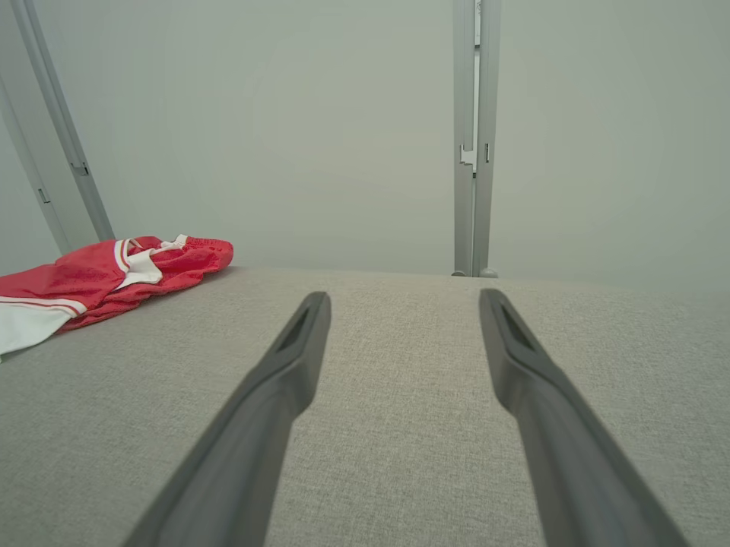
For this image, is the camera closer to the spot at pixel [42, 119] or not, when compared with the spot at pixel [590, 329]? Return a boolean.
False
Can you tell how far the spot at pixel [125, 387] is from the camera? Don't use digits.
Thirty-five centimetres
What is the depth value of the spot at pixel [83, 431]? Don't use digits.
Thirty-one centimetres
Between the spot at pixel [407, 137] and the spot at pixel [613, 350], which is nearer the lens?
The spot at pixel [613, 350]
10 centimetres — is the spot at pixel [172, 379] closer than that to the camera? Return a boolean.
False
